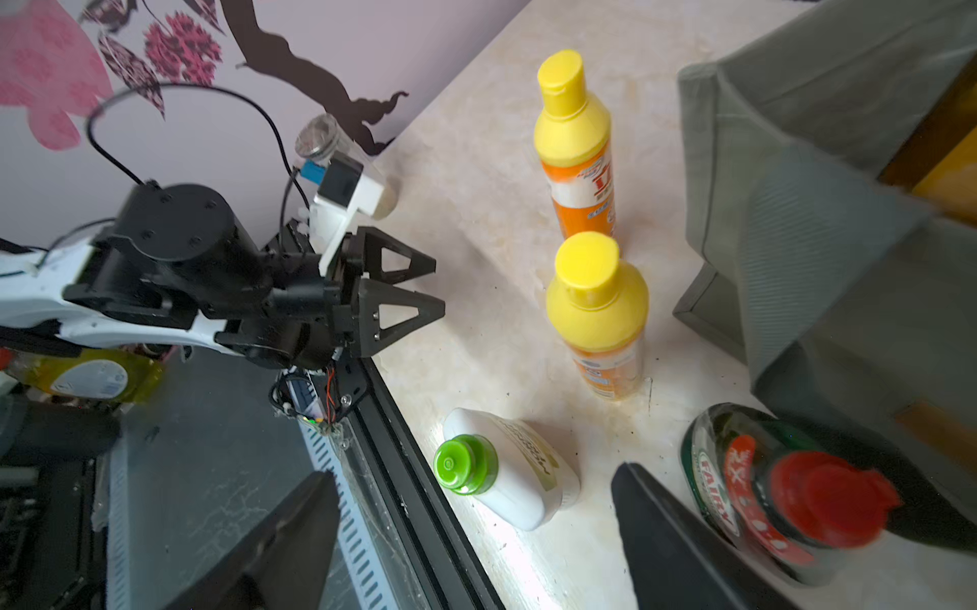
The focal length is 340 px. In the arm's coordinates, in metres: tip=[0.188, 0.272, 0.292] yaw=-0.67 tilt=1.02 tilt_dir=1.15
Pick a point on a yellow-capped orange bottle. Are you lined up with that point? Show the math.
Yellow-capped orange bottle: at (571, 138)
Going straight down, the gripper lands at: (589, 495)
Gap right in the image: about 0.039 m (as if seen from straight overhead; perspective puts the point's pixel left of the landing spot)
Gap up in the image: about 0.197 m
Image right, in the arm's axes = (cos(yaw), sin(yaw)) = (cos(-0.67), sin(-0.67)) = (0.784, -0.621)
Image up, in the arm's axes = (-sin(yaw), cos(yaw)) = (0.621, 0.784)
Move = gap right * image right + gap up * image up = 0.039 * (0.784, -0.621) + 0.197 * (0.621, 0.784) = (0.153, 0.130) m
Goal = tip + move = (0.188, 0.272) + (0.153, 0.130) = (0.341, 0.402) m
Distance to move = sqrt(0.153^2 + 0.130^2) = 0.201 m
Lined up (within 0.02 m)? 0.201 >= 0.02, so no
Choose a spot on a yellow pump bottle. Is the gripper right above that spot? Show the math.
Yellow pump bottle: at (598, 288)
Going straight down, the gripper lands at: (589, 495)
Gap right in the image: about 0.039 m
Gap up in the image: about 0.076 m
Image right, in the arm's axes = (cos(yaw), sin(yaw)) = (cos(-0.67), sin(-0.67)) = (0.784, -0.621)
Image up, in the arm's axes = (-sin(yaw), cos(yaw)) = (0.621, 0.784)
Move = gap right * image right + gap up * image up = 0.039 * (0.784, -0.621) + 0.076 * (0.621, 0.784) = (0.078, 0.035) m
Goal = tip + move = (0.188, 0.272) + (0.078, 0.035) = (0.266, 0.307) m
Distance to move = sqrt(0.078^2 + 0.035^2) = 0.085 m
Lined up (within 0.02 m)? 0.085 >= 0.02, so no
